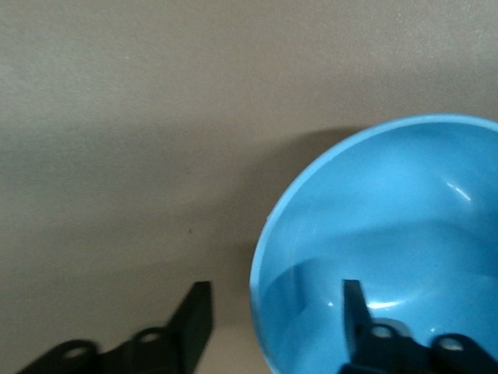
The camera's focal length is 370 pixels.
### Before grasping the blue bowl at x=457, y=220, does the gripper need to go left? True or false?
false

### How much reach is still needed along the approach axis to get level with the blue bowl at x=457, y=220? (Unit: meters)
Still 0.021 meters.

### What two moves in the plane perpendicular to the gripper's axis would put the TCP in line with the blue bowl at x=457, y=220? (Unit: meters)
It's 0.087 meters to the right and 0.030 meters up.

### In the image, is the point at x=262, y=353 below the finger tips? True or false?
True.

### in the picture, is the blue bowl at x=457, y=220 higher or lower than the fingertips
In the picture, the blue bowl at x=457, y=220 appears higher than the fingertips.

